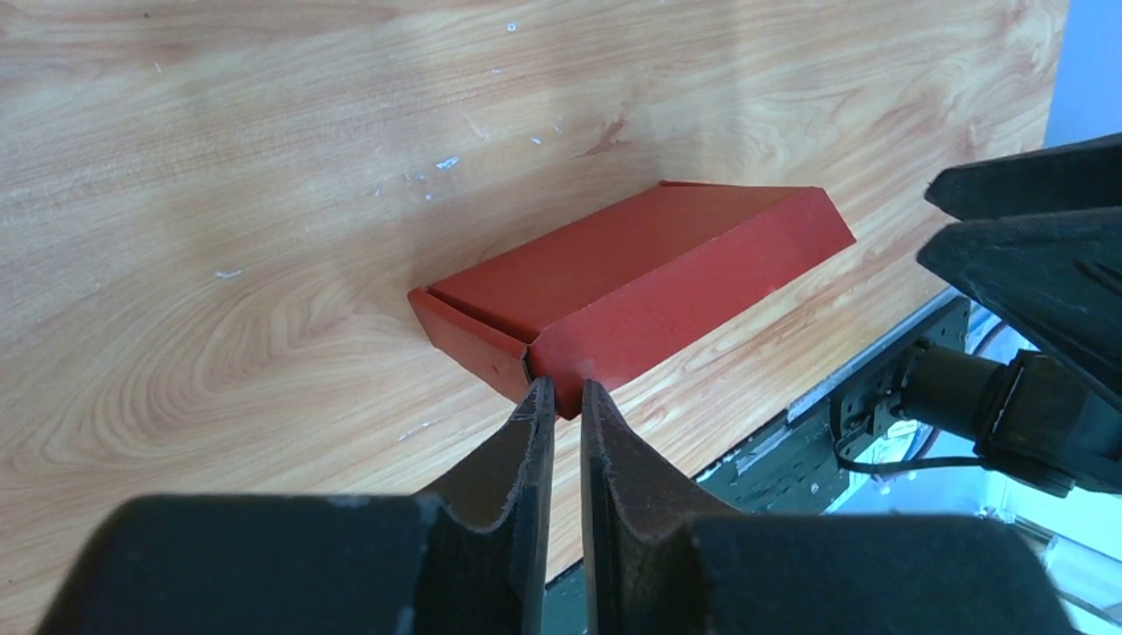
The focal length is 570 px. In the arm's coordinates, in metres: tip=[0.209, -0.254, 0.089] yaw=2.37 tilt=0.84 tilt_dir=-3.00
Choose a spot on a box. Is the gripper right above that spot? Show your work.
Box: pixel (594, 300)
Spot straight below the gripper: (439, 318)
Error right in the image ~ 0.012 m
Error up in the image ~ 0.021 m
Image right, in the arm's axes = (cos(yaw), sin(yaw)) = (cos(2.37), sin(2.37)) = (-0.717, 0.697)
Image up, in the arm's axes = (-sin(yaw), cos(yaw)) = (-0.697, -0.717)
Move = error right * image right + error up * image up = 0.012 * (-0.717, 0.697) + 0.021 * (-0.697, -0.717) = (-0.023, -0.007) m
New position = tip + move = (0.209, -0.254) + (-0.023, -0.007) = (0.186, -0.261) m
Distance to move = sqrt((-0.023)**2 + (-0.007)**2) = 0.024 m
Lined up (within 0.02 m)? 0.024 >= 0.02, so no
